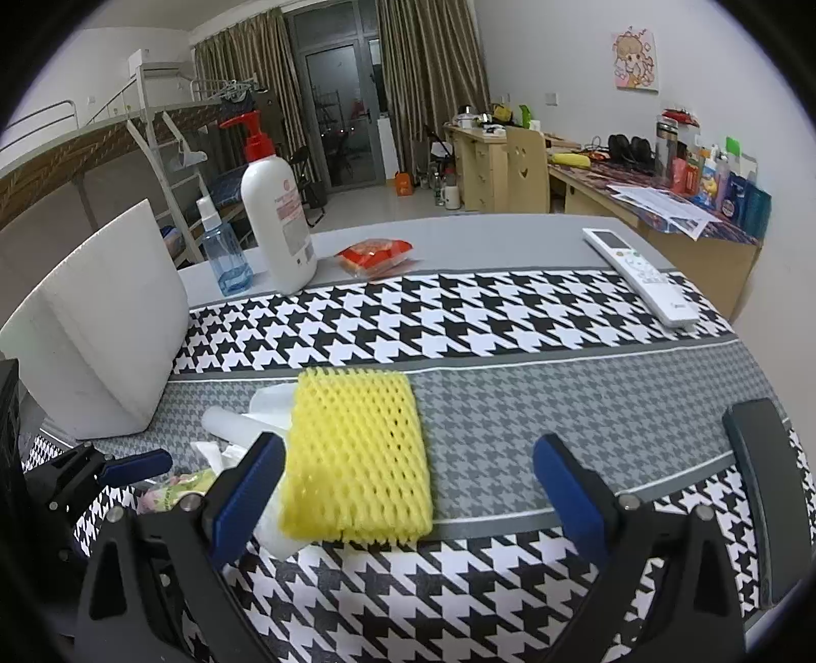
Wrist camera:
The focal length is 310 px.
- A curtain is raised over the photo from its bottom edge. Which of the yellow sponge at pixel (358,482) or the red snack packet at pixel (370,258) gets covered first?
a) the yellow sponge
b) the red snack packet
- a) the yellow sponge
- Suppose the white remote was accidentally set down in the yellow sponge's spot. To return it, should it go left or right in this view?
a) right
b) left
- a) right
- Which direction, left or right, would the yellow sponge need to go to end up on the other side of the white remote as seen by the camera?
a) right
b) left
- a) right
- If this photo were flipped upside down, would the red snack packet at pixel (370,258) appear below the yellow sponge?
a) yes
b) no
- a) yes
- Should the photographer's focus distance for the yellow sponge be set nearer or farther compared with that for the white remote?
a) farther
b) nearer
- b) nearer
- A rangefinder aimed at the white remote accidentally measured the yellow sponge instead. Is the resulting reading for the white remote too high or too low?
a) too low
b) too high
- a) too low
